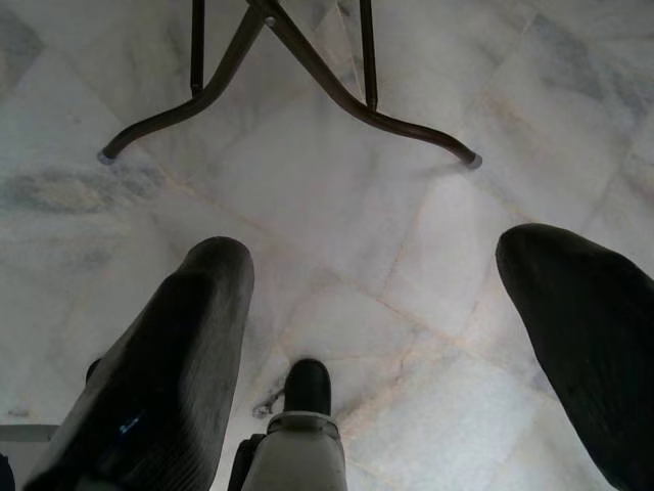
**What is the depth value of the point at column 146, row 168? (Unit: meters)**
0.696

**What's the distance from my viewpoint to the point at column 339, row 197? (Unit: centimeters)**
70.0

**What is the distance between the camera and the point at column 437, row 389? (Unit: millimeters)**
655

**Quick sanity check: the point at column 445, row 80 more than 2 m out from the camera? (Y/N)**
N

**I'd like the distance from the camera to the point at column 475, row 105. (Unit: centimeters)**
74.0

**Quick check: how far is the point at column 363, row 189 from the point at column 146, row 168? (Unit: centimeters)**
36.9

